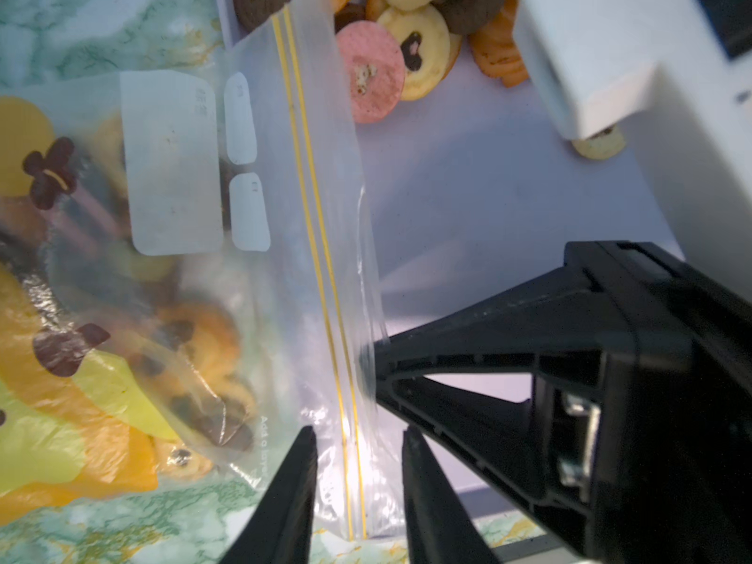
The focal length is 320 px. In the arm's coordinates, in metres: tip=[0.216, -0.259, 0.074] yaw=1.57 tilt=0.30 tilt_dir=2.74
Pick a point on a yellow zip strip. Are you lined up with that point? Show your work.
Yellow zip strip: pixel (349, 379)
Where the gripper would land: (347, 406)
Error right in the picture ≈ 0.000 m
Error up in the picture ≈ 0.010 m
Picture right, in the arm's axes = (cos(yaw), sin(yaw)) = (cos(1.57), sin(1.57)) = (0.001, 1.000)
Picture up, in the arm's axes = (-sin(yaw), cos(yaw)) = (-1.000, 0.001)
Move = error right × picture right + error up × picture up = 0.000 × (0.001, 1.000) + 0.010 × (-1.000, 0.001) = (-0.010, 0.000) m
New position = tip + move = (0.216, -0.259) + (-0.010, 0.000) = (0.206, -0.259) m
Length of the move = √((-0.010)² + 0.000²) = 0.010 m
Lined up (within 0.02 m)? 0.010 < 0.02, so yes
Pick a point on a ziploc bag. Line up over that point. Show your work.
Ziploc bag: pixel (42, 374)
Where the gripper would land: (347, 406)
Error right in the picture ≈ -0.111 m
Error up in the picture ≈ 0.009 m
Picture right, in the arm's axes = (cos(yaw), sin(yaw)) = (cos(1.57), sin(1.57)) = (0.001, 1.000)
Picture up, in the arm's axes = (-sin(yaw), cos(yaw)) = (-1.000, 0.001)
Move = error right × picture right + error up × picture up = -0.111 × (0.001, 1.000) + 0.009 × (-1.000, 0.001) = (-0.009, -0.111) m
New position = tip + move = (0.216, -0.259) + (-0.009, -0.111) = (0.207, -0.370) m
Length of the move = √((-0.009)² + (-0.111)²) = 0.111 m
Lined up to begin with (within 0.02 m)? 0.111 ≥ 0.02, so no
